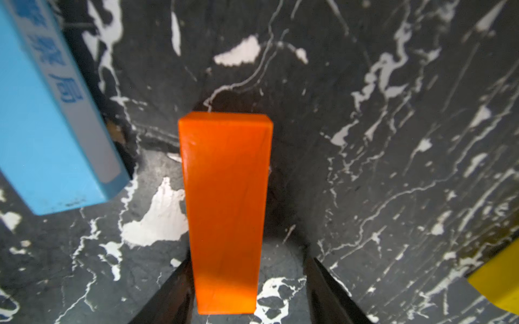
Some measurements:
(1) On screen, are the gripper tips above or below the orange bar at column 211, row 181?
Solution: Below
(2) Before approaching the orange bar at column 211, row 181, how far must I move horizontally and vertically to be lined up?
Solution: Left 1.4cm, up 5.6cm
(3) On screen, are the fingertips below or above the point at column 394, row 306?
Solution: Above
